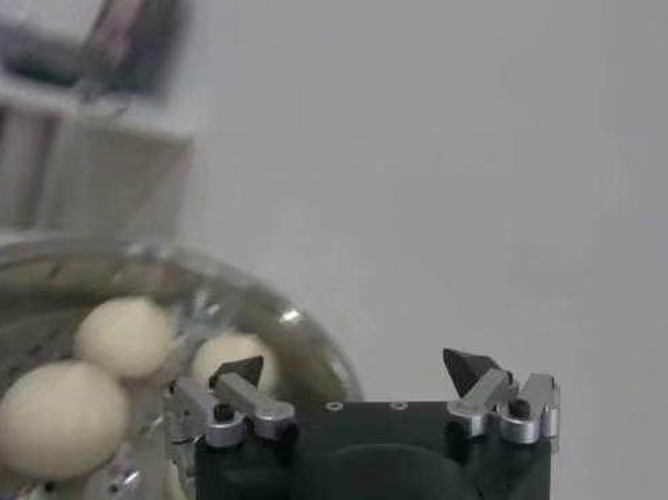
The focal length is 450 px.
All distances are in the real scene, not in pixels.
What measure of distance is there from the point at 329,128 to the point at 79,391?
1.663 feet

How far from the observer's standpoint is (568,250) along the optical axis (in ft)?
1.515

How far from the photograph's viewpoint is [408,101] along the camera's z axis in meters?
0.594

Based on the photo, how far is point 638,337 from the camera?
0.415 m

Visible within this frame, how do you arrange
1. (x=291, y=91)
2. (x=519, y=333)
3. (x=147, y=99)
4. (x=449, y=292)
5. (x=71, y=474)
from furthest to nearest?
(x=147, y=99), (x=291, y=91), (x=449, y=292), (x=519, y=333), (x=71, y=474)

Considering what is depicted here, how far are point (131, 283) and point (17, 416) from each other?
175 millimetres

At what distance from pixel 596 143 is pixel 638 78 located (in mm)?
67

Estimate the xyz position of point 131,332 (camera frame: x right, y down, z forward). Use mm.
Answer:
(-165, 67, 363)

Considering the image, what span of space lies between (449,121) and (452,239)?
0.147 m

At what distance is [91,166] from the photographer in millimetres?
1214

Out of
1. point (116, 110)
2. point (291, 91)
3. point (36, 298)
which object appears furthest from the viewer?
point (116, 110)

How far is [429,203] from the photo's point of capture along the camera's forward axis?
0.567m

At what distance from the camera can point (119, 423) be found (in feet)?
0.961

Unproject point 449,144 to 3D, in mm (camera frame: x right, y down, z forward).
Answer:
(143, -130, 554)

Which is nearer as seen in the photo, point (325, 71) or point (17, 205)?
point (325, 71)

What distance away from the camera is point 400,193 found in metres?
0.594

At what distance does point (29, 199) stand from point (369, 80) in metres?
1.229

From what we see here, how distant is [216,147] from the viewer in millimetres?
855

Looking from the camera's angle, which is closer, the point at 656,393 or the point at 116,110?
the point at 656,393

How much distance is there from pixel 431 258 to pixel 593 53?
10.80 inches

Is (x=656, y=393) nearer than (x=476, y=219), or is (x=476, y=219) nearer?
(x=656, y=393)

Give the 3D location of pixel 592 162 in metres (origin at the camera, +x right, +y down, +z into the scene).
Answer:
(0.261, -0.089, 0.450)

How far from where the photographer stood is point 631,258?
1.391 feet
